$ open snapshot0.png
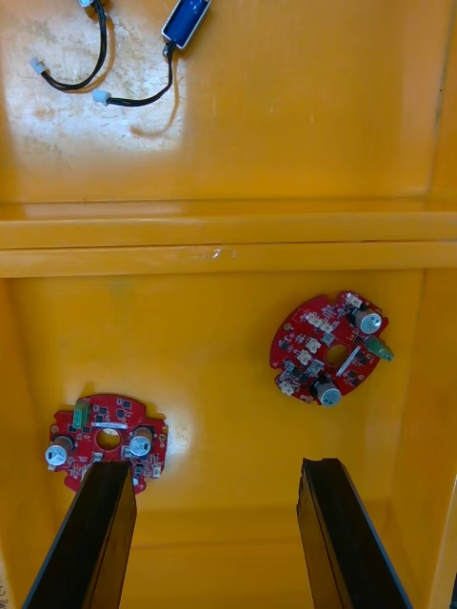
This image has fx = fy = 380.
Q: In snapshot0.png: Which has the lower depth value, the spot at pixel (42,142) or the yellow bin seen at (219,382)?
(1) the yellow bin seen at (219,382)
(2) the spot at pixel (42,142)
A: 2
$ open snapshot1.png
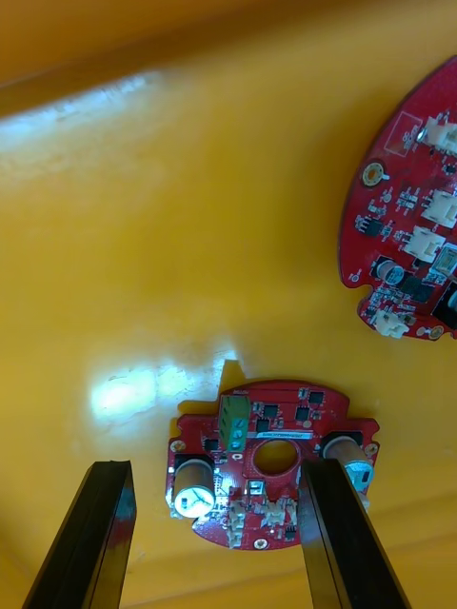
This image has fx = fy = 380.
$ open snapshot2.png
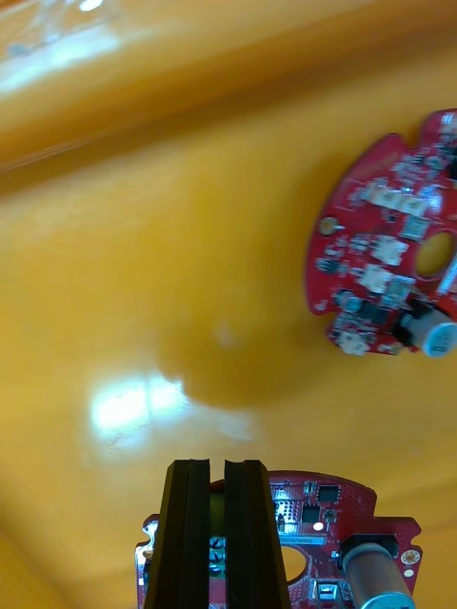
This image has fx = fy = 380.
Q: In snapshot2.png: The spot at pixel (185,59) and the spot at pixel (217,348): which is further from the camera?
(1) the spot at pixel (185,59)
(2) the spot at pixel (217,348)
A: 2
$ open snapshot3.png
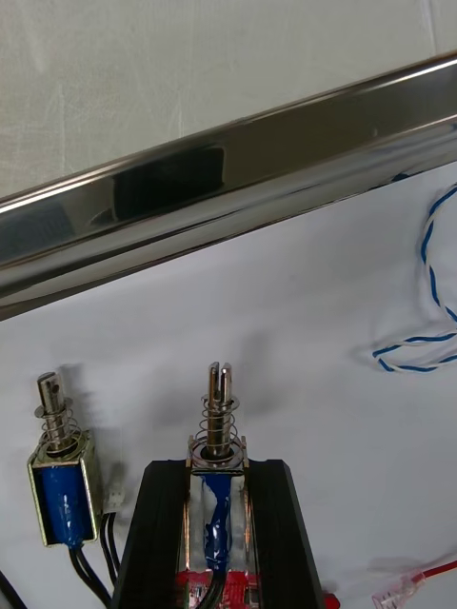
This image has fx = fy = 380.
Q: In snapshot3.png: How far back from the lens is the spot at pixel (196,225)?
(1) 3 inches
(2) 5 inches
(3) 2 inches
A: 1
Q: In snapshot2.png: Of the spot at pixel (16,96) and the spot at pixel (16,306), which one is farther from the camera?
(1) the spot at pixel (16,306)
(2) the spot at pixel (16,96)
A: 1
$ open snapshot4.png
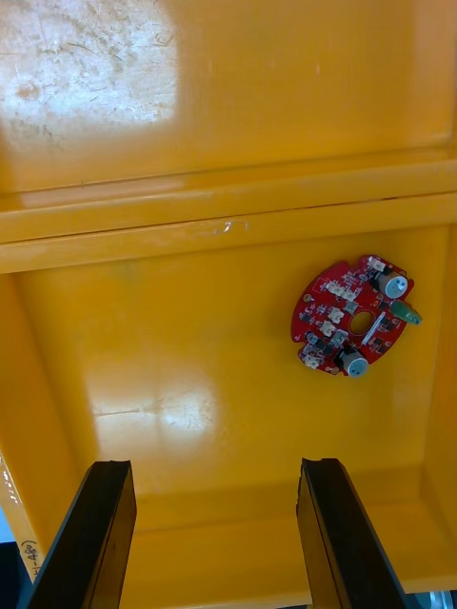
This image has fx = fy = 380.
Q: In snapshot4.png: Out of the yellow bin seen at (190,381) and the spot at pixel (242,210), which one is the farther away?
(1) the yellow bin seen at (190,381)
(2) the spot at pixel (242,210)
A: 1
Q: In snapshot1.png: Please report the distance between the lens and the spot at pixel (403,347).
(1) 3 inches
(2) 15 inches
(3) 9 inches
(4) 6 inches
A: 4
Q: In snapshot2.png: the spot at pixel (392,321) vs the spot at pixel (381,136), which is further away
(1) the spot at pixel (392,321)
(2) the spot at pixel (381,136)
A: 1
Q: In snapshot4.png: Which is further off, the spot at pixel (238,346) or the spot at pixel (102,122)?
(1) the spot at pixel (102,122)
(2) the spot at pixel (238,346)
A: 2
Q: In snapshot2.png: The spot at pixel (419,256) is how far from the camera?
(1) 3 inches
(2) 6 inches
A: 2
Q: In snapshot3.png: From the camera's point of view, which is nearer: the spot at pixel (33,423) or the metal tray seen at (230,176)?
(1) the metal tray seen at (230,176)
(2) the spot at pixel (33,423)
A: 1
